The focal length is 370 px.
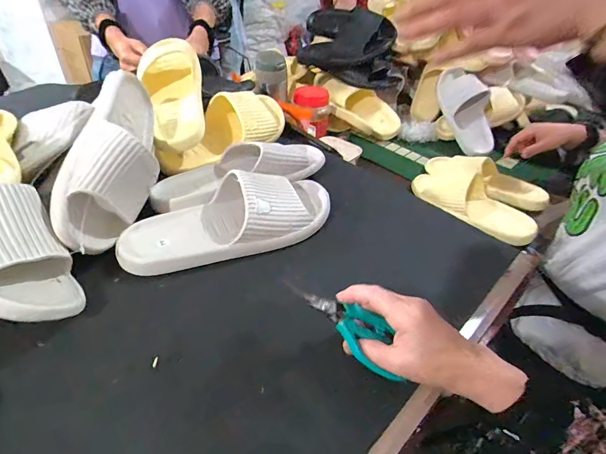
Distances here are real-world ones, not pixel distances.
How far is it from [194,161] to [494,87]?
981mm

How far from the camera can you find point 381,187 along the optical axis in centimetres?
67.6

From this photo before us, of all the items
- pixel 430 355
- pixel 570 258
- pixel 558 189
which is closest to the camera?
pixel 430 355

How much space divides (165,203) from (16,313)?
215 mm

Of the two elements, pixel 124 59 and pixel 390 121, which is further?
pixel 390 121

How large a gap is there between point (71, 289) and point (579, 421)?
500 mm

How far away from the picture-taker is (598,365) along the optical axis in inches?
23.64

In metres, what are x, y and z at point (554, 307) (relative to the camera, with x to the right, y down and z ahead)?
(0.442, 0.141, 0.641)

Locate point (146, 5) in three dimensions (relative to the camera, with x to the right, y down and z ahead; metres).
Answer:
(-0.399, -0.566, 0.931)

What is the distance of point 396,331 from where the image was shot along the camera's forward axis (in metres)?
0.33

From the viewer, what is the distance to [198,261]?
0.43 m

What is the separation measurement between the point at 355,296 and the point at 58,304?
0.30 meters

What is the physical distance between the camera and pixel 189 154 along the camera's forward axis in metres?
0.61

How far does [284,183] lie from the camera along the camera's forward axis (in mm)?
525

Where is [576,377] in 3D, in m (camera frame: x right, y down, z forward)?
(0.457, 0.252, 0.610)

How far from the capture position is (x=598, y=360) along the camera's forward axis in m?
0.60

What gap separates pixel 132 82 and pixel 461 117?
33.79 inches

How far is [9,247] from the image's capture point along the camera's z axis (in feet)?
1.14

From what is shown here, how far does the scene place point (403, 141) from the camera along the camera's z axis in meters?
1.03

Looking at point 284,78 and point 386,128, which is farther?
point 386,128

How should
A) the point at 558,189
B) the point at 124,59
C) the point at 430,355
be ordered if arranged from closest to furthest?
the point at 430,355
the point at 124,59
the point at 558,189

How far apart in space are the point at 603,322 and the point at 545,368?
11.9cm

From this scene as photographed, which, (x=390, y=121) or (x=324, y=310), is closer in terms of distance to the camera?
(x=324, y=310)
